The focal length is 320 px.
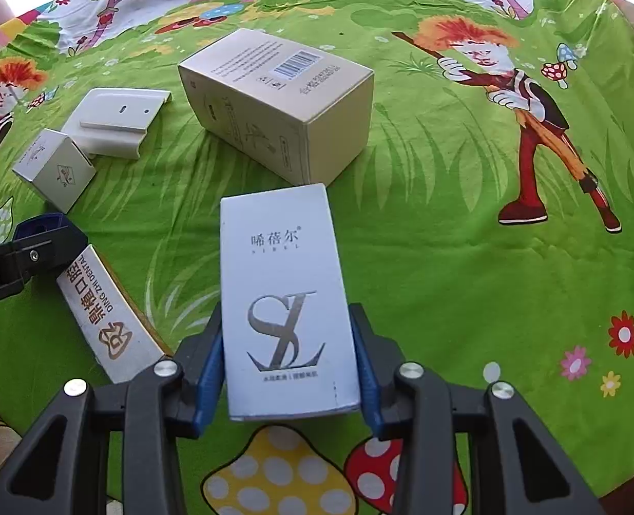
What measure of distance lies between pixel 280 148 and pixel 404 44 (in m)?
0.19

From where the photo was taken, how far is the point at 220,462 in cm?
11.0

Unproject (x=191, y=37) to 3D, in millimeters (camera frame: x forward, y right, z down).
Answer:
(248, -127, -225)

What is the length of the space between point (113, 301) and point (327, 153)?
121mm

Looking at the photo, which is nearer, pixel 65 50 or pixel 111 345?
pixel 111 345

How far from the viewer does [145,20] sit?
11.57 inches

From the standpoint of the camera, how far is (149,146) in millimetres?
181

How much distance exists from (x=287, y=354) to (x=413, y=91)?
191 mm

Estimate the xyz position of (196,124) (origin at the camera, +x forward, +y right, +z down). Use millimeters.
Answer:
(186, -79, -88)

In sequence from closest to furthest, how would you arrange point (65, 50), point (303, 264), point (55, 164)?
point (303, 264) < point (55, 164) < point (65, 50)

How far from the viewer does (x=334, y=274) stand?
10.4 centimetres

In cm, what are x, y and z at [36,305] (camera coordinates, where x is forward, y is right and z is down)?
(13.8, -17.3, 3.6)

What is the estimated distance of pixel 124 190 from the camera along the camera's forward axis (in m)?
0.17

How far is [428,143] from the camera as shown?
0.17 metres

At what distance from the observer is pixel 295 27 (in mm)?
236

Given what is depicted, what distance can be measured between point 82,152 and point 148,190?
0.07m

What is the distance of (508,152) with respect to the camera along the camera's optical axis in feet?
0.55

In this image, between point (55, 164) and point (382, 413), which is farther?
point (55, 164)

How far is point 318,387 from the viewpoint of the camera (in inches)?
3.51

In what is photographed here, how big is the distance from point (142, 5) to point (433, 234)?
20.10 inches

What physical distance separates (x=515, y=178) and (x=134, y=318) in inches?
8.47

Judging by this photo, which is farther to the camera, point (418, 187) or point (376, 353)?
point (418, 187)

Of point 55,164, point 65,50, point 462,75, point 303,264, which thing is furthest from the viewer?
point 65,50
